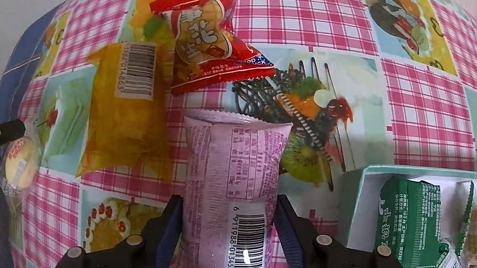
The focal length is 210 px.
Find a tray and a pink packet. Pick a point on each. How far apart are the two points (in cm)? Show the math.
Tray: pixel (357, 201), depth ≈ 8.7 cm
Pink packet: pixel (235, 194), depth ≈ 9.2 cm
Difference in the image plane ≈ 6.1 cm
Depth difference = 9.2 - 8.7 = 0.5 cm
Total distance = sqrt(difference in the image plane^2 + depth difference^2) = sqrt(6.1^2 + 0.5^2) = 6.1 cm
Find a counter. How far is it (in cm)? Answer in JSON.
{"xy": [309, 5], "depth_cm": 14.6}
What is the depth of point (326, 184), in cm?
12.1
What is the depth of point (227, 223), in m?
0.091
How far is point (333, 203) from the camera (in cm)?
11.8
